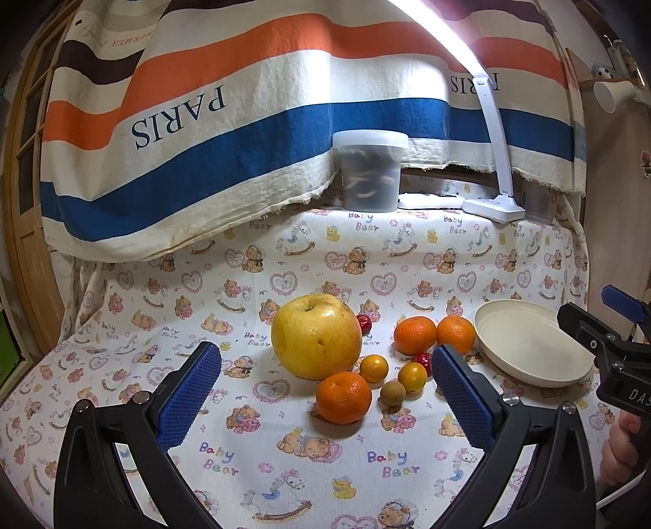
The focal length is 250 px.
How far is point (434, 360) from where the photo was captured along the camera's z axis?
0.338 feet

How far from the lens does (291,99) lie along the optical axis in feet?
0.758

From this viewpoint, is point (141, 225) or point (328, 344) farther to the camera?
point (141, 225)

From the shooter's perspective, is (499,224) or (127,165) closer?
(127,165)

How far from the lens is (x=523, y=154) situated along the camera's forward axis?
273 mm

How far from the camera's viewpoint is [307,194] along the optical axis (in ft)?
0.941

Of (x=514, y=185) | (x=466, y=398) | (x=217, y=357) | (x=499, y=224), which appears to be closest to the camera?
(x=466, y=398)

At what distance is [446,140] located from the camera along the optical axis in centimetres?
31.4

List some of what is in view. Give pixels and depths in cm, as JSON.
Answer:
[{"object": "striped cloth", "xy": [252, 134], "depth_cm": 24.1}]

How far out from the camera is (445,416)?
0.578 feet

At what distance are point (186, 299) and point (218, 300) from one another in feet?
0.170

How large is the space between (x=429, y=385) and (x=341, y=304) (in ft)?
0.405

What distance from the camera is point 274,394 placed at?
0.703 feet

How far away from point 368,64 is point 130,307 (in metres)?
0.529

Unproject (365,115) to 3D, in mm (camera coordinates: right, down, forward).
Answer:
(64, -242, 330)

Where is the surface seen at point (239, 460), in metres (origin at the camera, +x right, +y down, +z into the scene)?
(-0.064, 0.143, 0.142)

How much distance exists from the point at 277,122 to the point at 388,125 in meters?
0.183

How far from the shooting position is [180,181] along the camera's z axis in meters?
0.238
